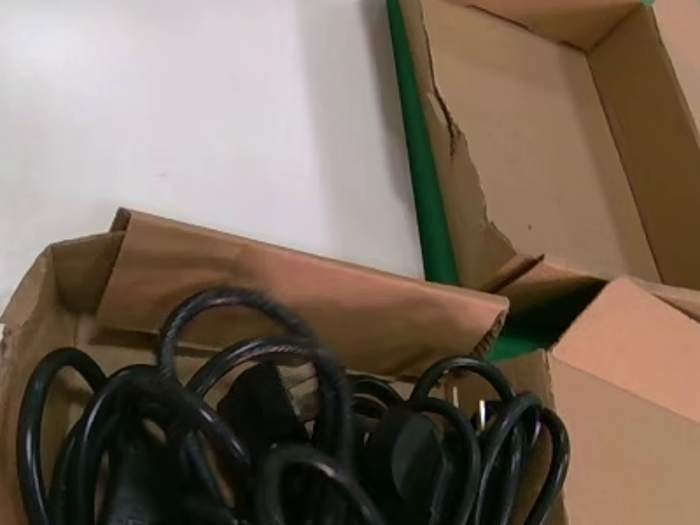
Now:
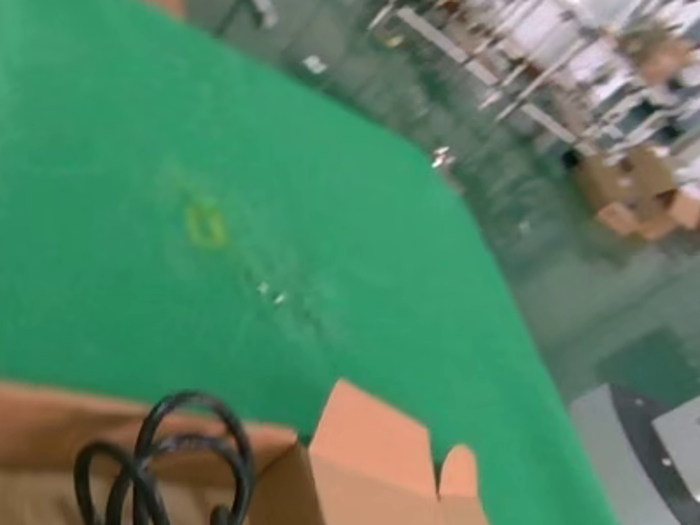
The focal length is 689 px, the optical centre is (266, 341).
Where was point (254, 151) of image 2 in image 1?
out of view
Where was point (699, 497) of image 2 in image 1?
out of view
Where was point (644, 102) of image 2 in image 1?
out of view
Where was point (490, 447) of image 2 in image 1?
out of view
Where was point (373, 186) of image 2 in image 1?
out of view
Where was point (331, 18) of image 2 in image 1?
out of view
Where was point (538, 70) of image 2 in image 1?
out of view
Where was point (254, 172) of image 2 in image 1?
out of view
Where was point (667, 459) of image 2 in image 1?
out of view
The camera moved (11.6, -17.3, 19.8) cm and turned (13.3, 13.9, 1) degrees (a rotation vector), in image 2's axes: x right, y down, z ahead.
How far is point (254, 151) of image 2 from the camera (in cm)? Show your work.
Match in image 1: out of view, so can't triangulate
Depth ≈ 62.3 cm
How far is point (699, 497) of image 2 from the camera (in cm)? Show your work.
Match in image 1: out of view, so can't triangulate
Depth ≈ 204.5 cm
